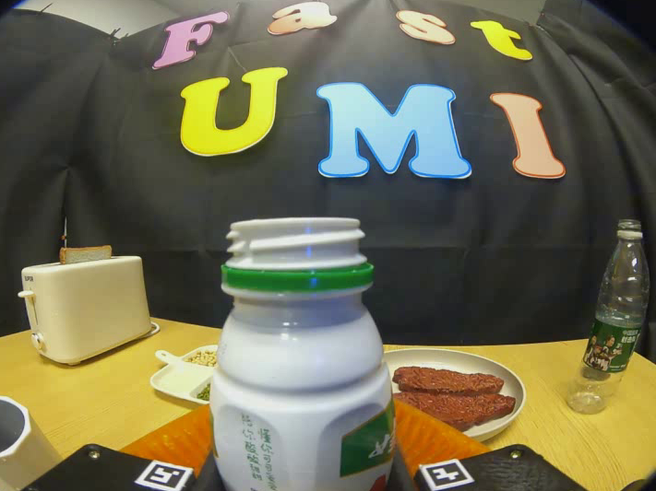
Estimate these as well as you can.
(1) Would you say the white juice bottle at [300, 395] lies more than 1.1 inches from where the camera is? Answer in JSON.
Solution: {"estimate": true}
(2) Would you say the small white dish at [182, 377] lies more than 8 inches from where the camera is? Answer in JSON.
Solution: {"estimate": true}
(3) Would you say the cream toaster at [85, 308] lies more than 10 inches from where the camera is? Answer in JSON.
Solution: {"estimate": true}
(4) Would you say the orange mat at [172, 441] lies more than 2 inches from where the camera is? Answer in JSON.
Solution: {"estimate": true}
(5) Would you say the white plate at [518, 384] lies more than 4 inches from where the camera is? Answer in JSON.
Solution: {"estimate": true}
(6) Would you say the point at [195, 173] lies more than 10 inches from where the camera is? Answer in JSON.
Solution: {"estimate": true}
(7) From the camera, how far is the point at [141, 328] in inches? Answer in JSON.
Solution: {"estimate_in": 18}
